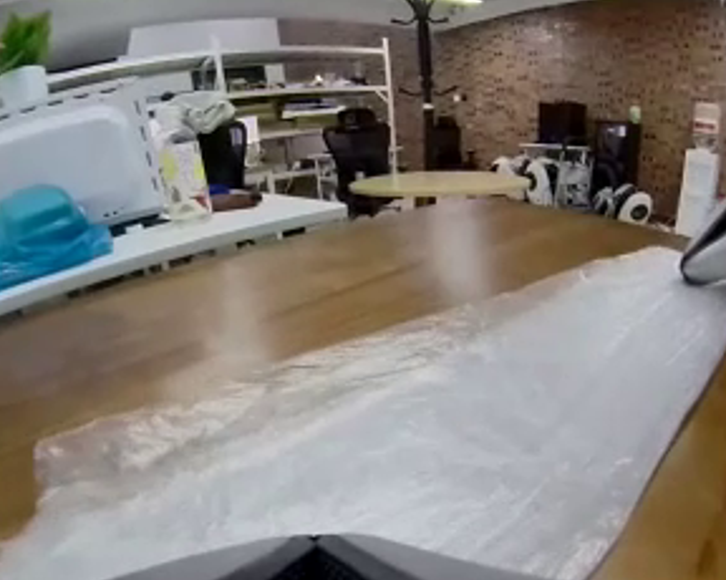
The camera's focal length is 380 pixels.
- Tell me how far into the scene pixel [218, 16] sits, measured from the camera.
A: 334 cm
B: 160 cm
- A
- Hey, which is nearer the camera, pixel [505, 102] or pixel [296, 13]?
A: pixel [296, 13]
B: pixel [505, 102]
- A
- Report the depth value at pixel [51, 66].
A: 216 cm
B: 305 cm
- B
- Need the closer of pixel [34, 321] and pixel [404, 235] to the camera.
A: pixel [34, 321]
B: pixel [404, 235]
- A
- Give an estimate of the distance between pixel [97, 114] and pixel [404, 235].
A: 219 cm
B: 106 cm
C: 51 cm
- C
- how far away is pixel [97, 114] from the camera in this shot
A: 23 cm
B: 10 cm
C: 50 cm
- C
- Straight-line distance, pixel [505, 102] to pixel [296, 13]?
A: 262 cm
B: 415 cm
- A
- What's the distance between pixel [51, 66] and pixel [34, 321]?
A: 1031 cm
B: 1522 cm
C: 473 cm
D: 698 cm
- C
